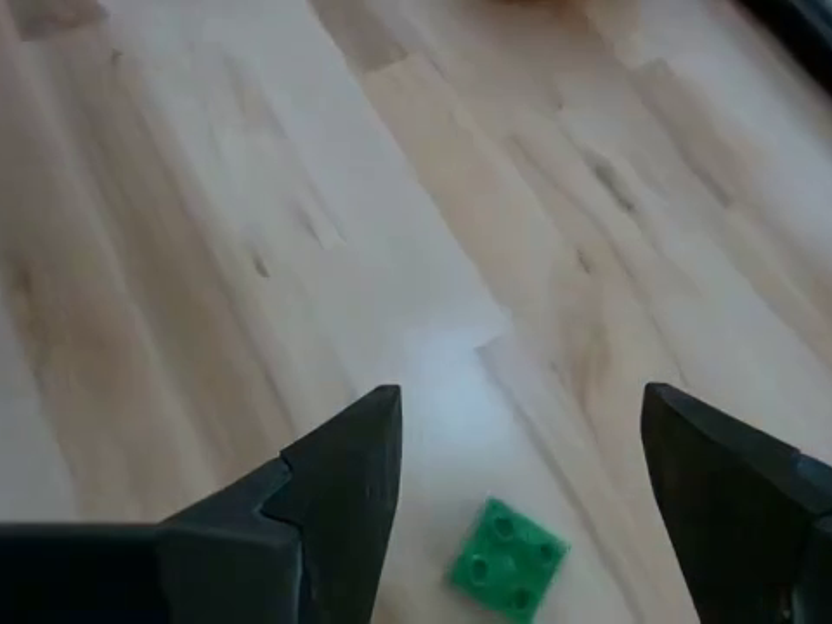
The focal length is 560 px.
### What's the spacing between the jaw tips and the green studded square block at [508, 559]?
That's about 0.106 metres.

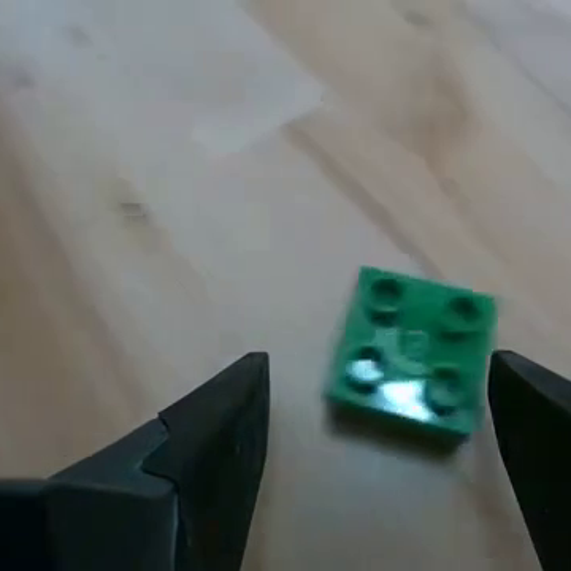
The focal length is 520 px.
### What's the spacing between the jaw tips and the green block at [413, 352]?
That's about 0.009 metres.

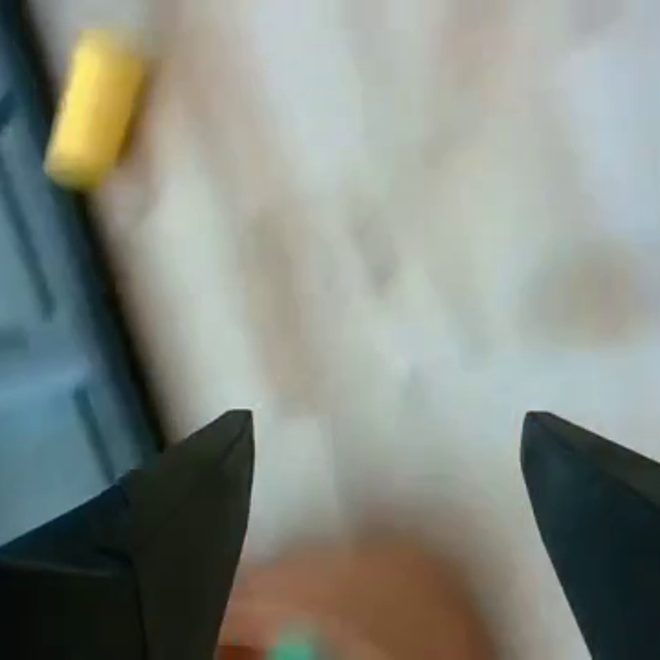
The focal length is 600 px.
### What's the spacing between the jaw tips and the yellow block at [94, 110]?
That's about 0.234 metres.

